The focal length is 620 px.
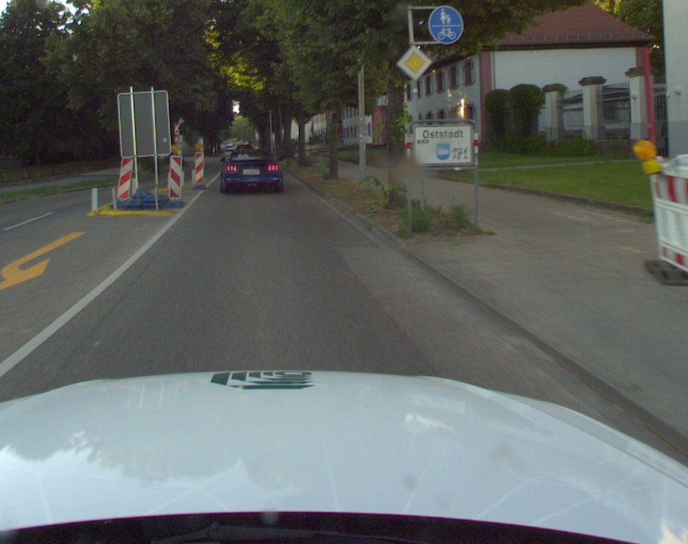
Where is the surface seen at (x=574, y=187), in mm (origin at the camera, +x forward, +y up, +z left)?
(14416, 1915, -4974)

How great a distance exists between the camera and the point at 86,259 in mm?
7990

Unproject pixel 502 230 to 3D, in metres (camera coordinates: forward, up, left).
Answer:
(9.73, 0.66, -2.30)

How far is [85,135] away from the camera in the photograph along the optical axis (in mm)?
39830

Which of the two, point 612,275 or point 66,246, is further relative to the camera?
point 66,246

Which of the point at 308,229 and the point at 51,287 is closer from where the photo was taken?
the point at 51,287

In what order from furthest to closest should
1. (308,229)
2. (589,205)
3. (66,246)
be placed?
(589,205) → (308,229) → (66,246)

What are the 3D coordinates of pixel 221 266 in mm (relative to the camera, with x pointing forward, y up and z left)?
(7715, 63, 1554)

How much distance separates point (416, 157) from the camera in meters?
9.47

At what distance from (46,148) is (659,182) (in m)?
44.8

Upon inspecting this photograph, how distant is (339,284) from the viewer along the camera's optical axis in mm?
6871

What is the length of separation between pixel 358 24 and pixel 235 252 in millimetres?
4839

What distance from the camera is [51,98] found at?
3707 centimetres

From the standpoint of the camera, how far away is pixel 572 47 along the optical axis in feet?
131

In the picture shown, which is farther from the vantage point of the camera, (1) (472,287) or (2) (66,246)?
(2) (66,246)

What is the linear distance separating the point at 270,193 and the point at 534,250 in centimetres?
1117

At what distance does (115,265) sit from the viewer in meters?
7.63

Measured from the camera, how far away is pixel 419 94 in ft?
178

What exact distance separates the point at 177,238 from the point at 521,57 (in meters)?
35.4

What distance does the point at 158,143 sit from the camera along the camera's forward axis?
48.9 feet

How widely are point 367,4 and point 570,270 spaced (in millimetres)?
6006

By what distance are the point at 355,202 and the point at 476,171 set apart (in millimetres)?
8117

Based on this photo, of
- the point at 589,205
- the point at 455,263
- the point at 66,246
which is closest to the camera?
the point at 455,263
